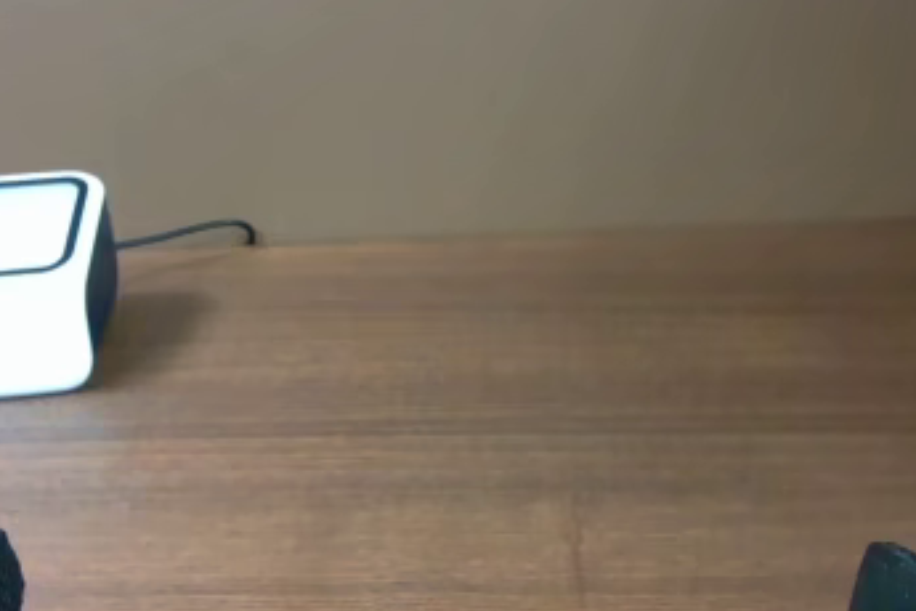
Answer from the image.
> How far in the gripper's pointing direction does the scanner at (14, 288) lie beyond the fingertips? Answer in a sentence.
The axial distance from the jaws to the scanner at (14, 288) is 33.1cm.
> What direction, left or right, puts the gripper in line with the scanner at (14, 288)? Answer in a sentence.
Measured against the claw, the scanner at (14, 288) lies left.
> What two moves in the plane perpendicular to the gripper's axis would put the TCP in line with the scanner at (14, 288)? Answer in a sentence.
Aligning the claw with the scanner at (14, 288) in the end effector's frame takes 22.3cm to the left and 12.6cm down.
